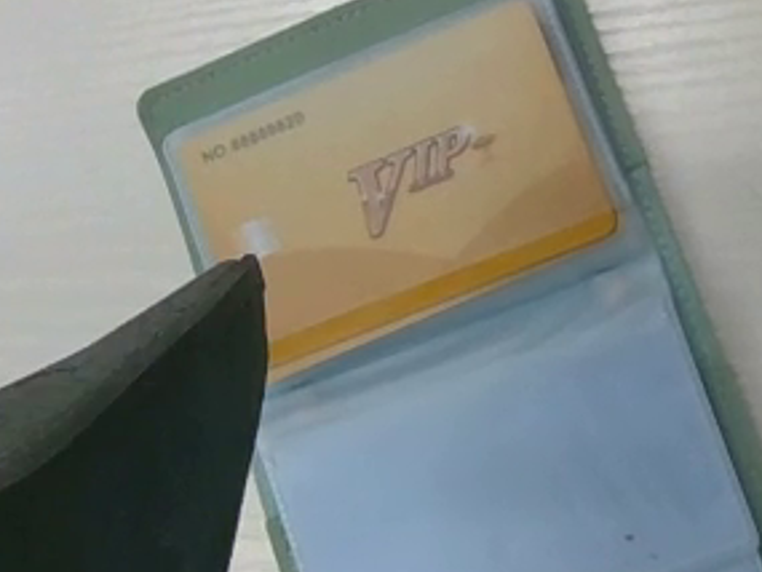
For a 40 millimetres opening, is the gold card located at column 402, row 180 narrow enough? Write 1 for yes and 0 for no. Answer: 0
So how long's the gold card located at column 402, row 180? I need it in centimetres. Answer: Around 8.6 centimetres, longest side.
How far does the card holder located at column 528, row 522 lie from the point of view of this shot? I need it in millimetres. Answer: Around 236 millimetres.
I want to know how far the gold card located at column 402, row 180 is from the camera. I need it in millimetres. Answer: It's roughly 249 millimetres from the lens.
